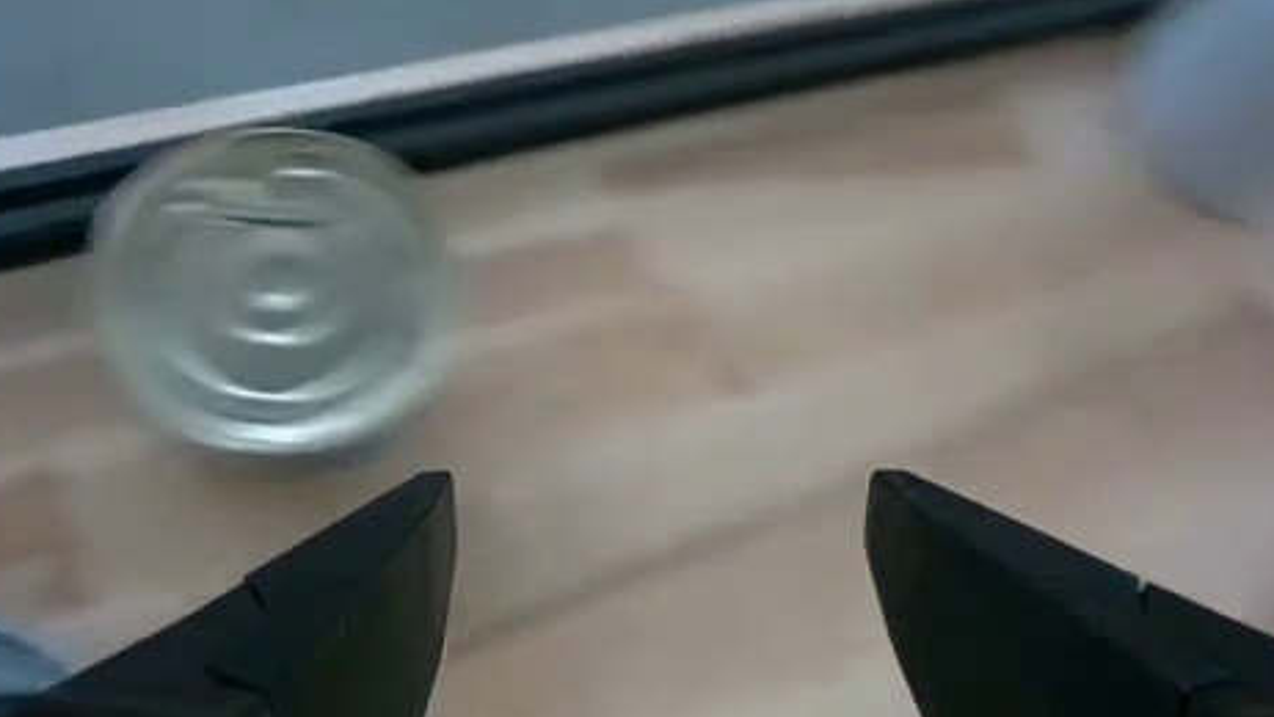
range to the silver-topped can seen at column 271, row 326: 215 millimeters.
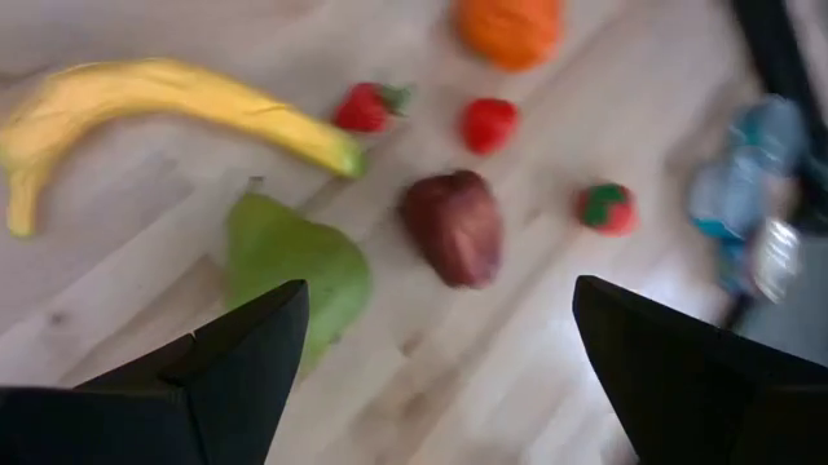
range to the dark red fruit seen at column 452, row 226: 247 millimeters.
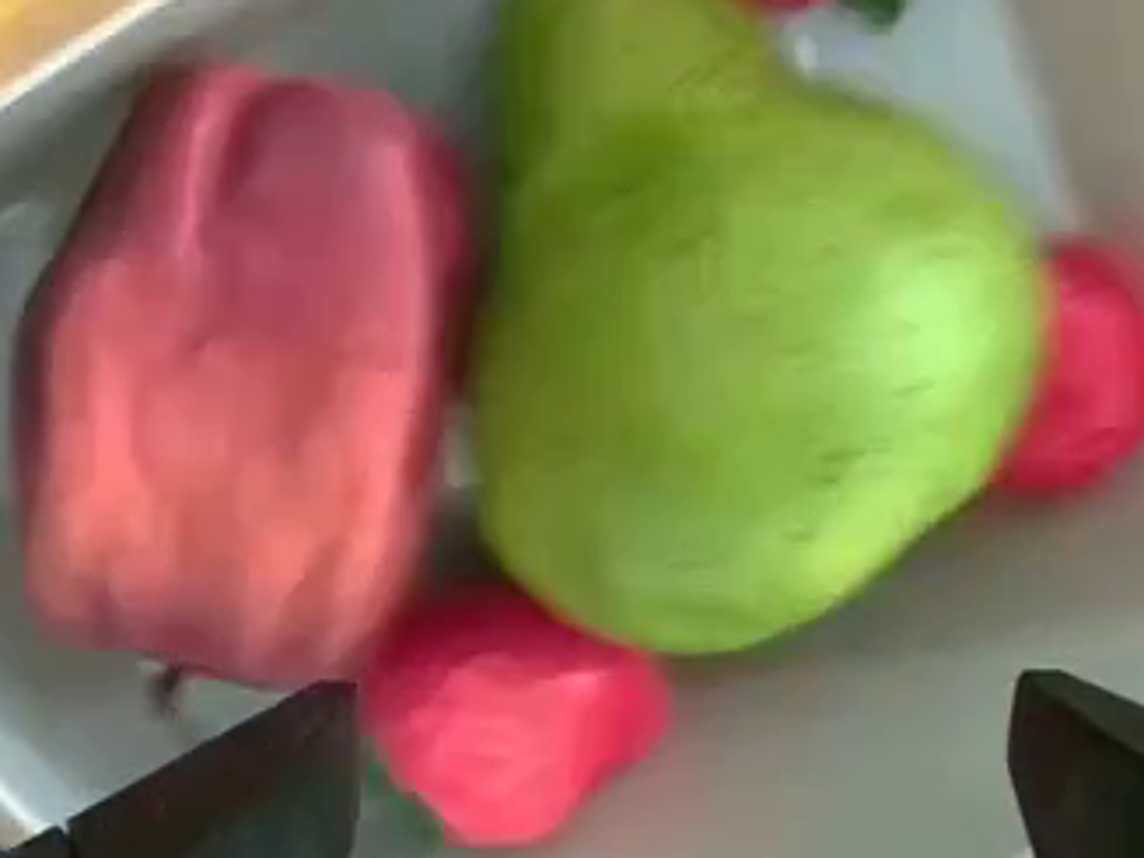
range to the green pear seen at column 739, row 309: 128 millimeters.
